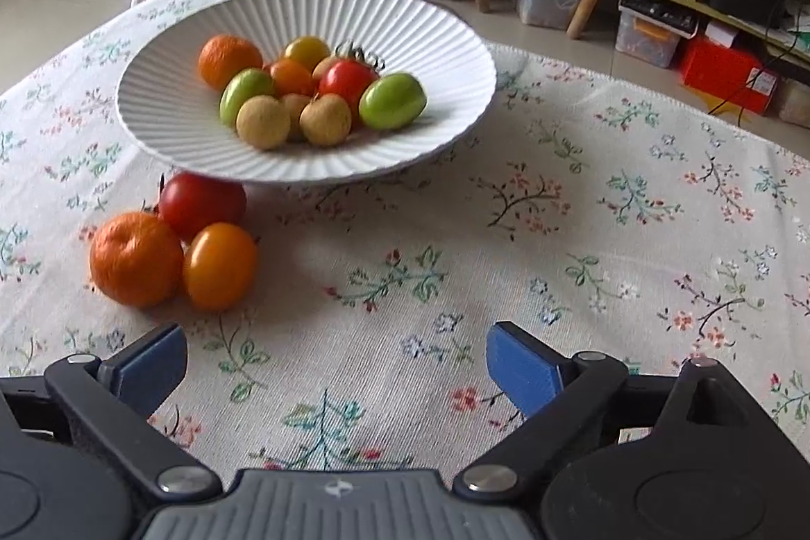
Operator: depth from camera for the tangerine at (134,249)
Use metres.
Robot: Around 0.193 metres
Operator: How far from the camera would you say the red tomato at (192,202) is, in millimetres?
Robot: Around 216 millimetres
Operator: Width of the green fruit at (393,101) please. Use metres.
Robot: Around 0.033 metres
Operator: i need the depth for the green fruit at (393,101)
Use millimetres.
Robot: Around 239 millimetres
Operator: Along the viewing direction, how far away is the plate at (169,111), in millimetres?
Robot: Around 261 millimetres
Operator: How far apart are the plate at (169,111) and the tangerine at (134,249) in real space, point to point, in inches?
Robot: Around 3.8 inches
